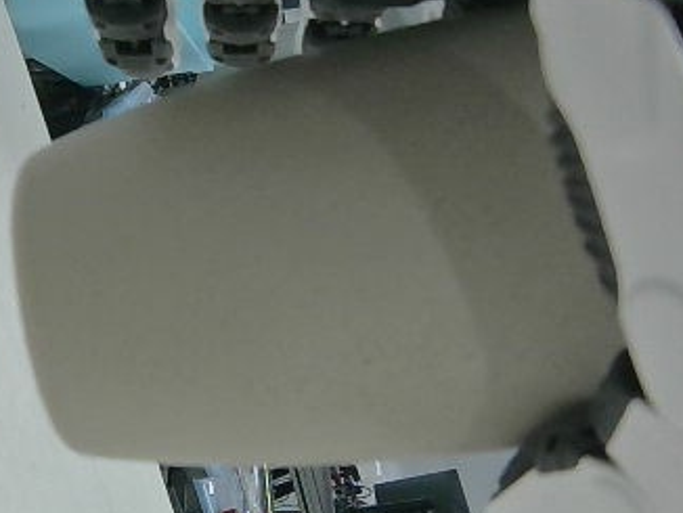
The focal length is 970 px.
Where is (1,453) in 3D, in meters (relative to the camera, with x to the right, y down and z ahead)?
(-0.138, 0.080, 0.384)

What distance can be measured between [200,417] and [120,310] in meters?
0.017

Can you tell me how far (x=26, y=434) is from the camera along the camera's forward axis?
0.417 meters

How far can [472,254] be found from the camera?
0.367 ft

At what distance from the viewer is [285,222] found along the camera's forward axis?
117mm

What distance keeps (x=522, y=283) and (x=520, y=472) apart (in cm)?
2.4

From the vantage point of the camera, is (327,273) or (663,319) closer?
(663,319)

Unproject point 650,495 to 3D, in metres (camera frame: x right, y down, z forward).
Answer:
(0.032, 0.025, 0.106)

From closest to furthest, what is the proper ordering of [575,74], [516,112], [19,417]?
[575,74] < [516,112] < [19,417]

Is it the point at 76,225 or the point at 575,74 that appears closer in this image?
the point at 575,74

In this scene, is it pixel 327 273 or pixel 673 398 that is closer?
pixel 673 398

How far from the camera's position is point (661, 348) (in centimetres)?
9.2

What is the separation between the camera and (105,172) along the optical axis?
130 mm

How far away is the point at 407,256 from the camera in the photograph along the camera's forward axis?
0.113 meters

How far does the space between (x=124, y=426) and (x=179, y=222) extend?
0.098ft

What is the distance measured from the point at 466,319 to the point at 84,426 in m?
0.056

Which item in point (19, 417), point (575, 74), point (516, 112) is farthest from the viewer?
point (19, 417)

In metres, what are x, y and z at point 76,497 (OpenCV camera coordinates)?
(-0.129, 0.118, 0.466)

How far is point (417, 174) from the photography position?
0.376 feet

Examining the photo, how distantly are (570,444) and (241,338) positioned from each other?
40 millimetres

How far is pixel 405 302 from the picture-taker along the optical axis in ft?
0.372

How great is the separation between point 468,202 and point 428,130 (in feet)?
0.033

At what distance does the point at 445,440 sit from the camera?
0.121 meters
